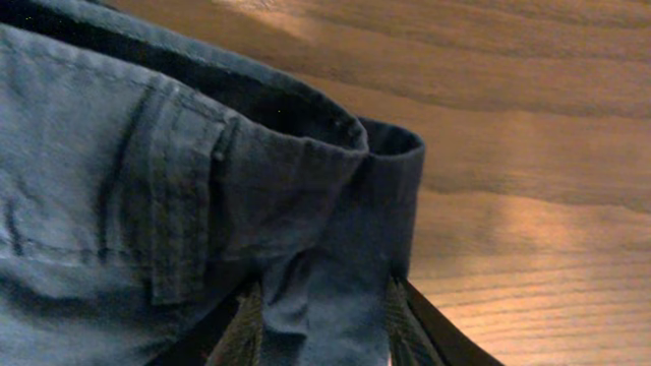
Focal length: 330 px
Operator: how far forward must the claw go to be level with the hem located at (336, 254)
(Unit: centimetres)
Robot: 0.9
